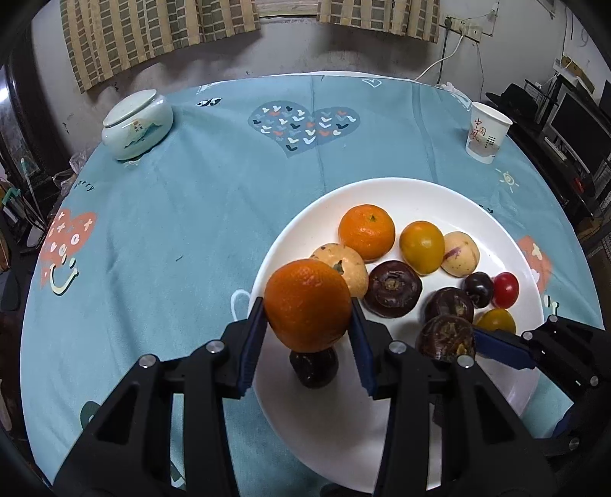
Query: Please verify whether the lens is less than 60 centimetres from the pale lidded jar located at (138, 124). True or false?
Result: true
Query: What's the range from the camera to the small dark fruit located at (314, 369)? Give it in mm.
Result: 124 millimetres
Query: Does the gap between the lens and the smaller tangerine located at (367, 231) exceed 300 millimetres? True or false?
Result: false
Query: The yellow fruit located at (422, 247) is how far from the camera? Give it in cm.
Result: 16.1 centimetres
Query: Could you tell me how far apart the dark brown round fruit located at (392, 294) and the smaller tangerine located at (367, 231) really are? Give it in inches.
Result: 1.9 inches
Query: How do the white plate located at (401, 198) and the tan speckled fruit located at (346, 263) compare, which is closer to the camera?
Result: the tan speckled fruit
